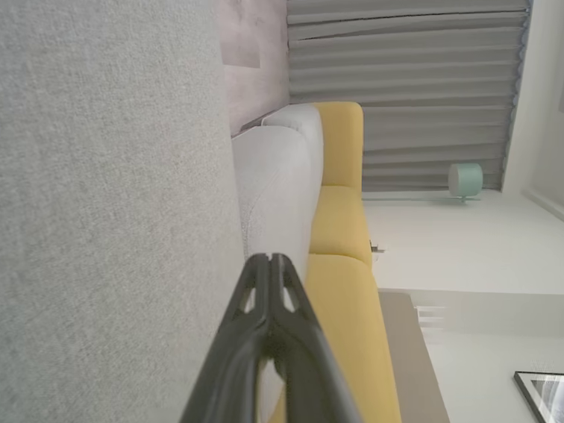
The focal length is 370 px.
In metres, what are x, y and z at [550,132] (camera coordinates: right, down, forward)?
(2.382, -0.700, 3.307)

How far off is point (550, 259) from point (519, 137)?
1586 mm

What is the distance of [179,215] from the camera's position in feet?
0.79

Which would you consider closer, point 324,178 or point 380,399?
point 380,399

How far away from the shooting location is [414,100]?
11.620 ft

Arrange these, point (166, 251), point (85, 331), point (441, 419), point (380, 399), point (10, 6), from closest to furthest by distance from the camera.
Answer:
point (10, 6) → point (85, 331) → point (166, 251) → point (380, 399) → point (441, 419)

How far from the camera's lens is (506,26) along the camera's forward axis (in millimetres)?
3242

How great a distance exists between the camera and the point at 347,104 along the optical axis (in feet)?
9.38

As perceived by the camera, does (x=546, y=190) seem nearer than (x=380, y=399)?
No

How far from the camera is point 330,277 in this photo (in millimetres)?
1574

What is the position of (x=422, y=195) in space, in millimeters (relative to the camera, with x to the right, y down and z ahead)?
(1392, -159, 3686)

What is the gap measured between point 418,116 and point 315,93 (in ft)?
3.27

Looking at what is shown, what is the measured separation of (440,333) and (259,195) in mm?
1763

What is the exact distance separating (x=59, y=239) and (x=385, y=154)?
3817mm

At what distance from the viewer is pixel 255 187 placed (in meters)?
0.75

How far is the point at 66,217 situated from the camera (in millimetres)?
144

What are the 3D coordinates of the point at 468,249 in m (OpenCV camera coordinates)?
(1.257, 0.259, 2.475)

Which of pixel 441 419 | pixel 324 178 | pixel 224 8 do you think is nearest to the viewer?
pixel 441 419

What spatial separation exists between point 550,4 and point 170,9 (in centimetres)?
392.5

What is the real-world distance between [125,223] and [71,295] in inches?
1.88

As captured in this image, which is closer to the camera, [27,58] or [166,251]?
[27,58]

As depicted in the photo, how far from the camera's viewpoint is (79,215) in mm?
152

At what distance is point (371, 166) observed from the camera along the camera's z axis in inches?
149.98
